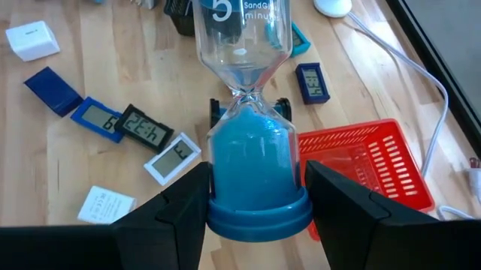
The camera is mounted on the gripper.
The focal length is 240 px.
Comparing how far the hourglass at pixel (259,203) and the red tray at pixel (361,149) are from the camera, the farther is the red tray.
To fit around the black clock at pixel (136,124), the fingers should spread 3.2cm.
